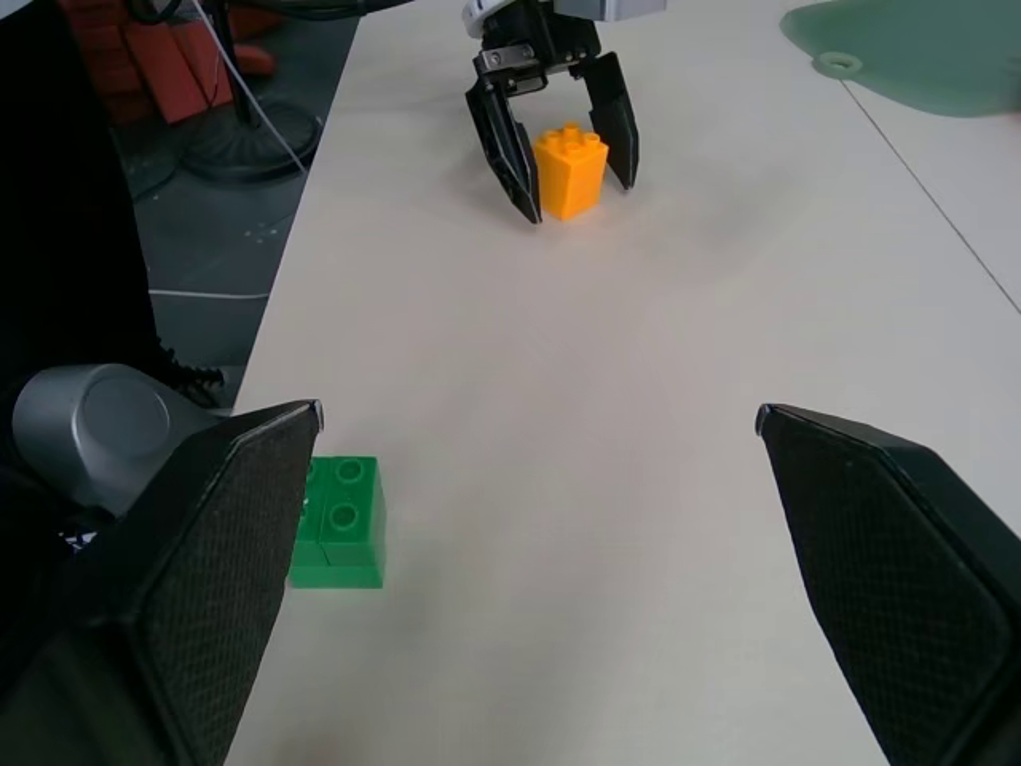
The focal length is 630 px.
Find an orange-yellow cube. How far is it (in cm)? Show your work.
Pixel: (568, 155)
Edges: (567, 123), (578, 212)
Apparent span = sqrt((578 - 567)^2 + (212 - 123)^2) = 90 px
True span ≈ 5.0 cm
Depth = focal length * true span / apparent span = 630 * 5.0 / 90 = 35.0 cm
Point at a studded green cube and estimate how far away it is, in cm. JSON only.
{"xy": [339, 546], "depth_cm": 20.0}
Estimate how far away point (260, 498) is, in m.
0.079
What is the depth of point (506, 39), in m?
0.340
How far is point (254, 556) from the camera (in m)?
0.076
